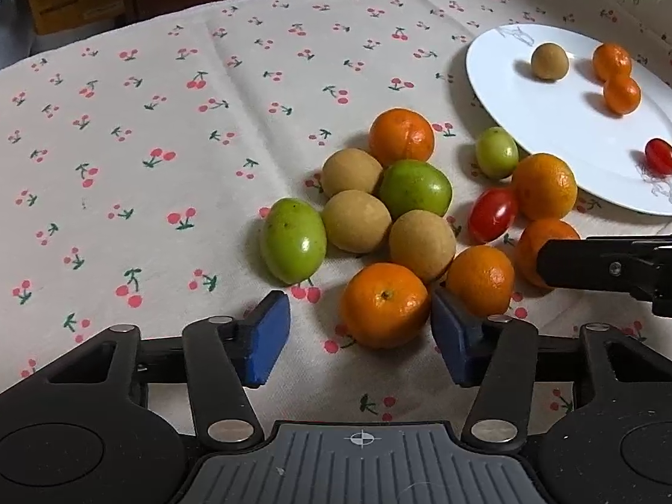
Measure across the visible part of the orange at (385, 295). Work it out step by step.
Actual span: about 3.2 cm
Edges: (385, 262), (385, 348)
Span in pixels = 348 - 262 = 86 px
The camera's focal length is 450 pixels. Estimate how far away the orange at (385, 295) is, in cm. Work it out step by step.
Depth = focal length * actual span / span in pixels = 450 * 3.2 / 86 = 16.7 cm
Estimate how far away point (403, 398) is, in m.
0.154
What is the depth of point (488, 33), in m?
0.322
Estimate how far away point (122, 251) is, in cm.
18.1
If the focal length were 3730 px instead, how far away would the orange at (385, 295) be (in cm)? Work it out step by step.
Depth = focal length * actual span / span in pixels = 3730 * 3.2 / 86 = 138.8 cm
